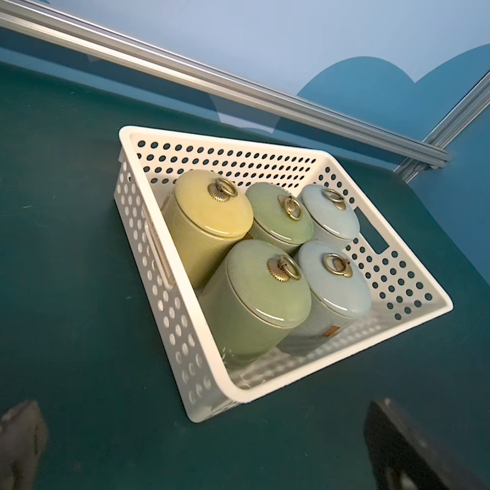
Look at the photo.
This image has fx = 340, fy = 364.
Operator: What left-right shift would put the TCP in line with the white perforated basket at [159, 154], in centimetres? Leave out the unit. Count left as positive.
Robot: 4.9
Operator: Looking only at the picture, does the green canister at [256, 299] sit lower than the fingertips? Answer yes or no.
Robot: no
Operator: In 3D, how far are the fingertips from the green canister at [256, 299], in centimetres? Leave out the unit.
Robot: 15.8
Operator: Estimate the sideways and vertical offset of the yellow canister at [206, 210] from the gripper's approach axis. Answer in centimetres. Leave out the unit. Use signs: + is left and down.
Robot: (-0.1, 3.9)
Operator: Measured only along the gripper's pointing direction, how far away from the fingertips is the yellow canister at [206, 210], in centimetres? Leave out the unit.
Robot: 19.1
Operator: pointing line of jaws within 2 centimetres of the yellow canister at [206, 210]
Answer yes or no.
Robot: no
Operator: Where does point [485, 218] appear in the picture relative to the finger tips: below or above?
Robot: above
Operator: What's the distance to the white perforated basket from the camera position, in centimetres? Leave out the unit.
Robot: 36.4
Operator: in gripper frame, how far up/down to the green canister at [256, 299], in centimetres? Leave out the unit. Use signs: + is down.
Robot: 7.7
